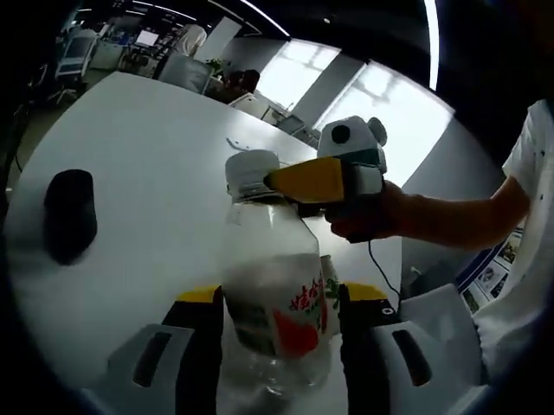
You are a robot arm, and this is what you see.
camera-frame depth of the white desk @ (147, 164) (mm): 204
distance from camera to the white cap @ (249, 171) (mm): 94
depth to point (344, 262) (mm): 348
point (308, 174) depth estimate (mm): 94
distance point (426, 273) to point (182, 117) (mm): 2472
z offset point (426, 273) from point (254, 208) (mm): 1421
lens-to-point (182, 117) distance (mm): 397
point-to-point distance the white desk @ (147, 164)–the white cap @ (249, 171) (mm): 211
